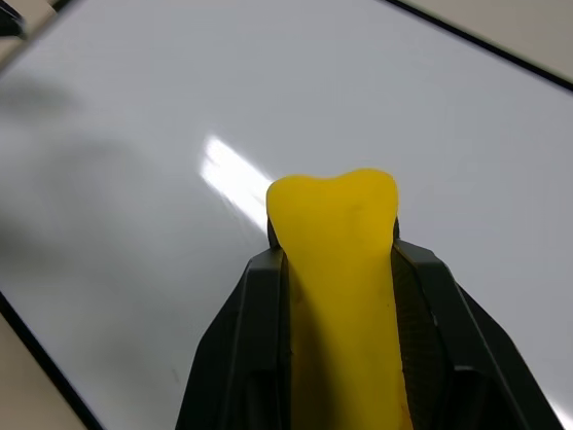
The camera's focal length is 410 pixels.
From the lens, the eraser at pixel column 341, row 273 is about 9.3 centimetres away.
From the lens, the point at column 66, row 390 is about 13.3 centimetres away.
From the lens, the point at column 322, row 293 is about 9.1 centimetres away.
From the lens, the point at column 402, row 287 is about 8.5 centimetres away.
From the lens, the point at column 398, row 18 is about 17.8 centimetres away.
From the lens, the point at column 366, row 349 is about 8.5 centimetres away.
